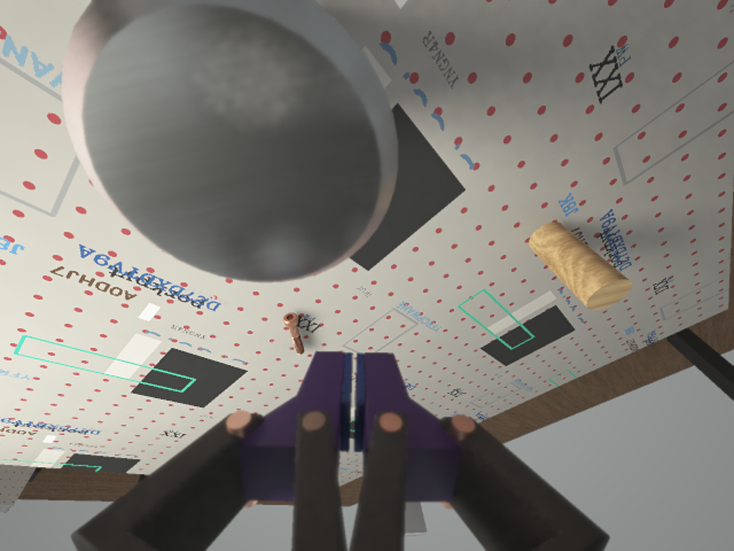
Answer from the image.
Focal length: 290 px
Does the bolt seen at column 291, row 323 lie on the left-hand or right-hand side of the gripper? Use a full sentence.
Aligning the TCP with the bolt seen at column 291, row 323 requires a shift to the left.

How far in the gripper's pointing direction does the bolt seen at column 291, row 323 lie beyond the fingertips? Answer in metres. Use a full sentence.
The approach-axis offset between the TCP and the bolt seen at column 291, row 323 is 0.155 m.

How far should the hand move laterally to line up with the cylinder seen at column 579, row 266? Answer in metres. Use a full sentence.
The side-to-side move that centers the gripper on the cylinder seen at column 579, row 266 is 0.159 m right.

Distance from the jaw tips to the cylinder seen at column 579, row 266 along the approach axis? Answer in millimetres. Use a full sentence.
The fingertips would draw even with the cylinder seen at column 579, row 266 after a forward move of 120 mm.

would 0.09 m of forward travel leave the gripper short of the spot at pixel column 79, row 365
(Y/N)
Y

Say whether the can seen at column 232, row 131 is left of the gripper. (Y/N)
Y

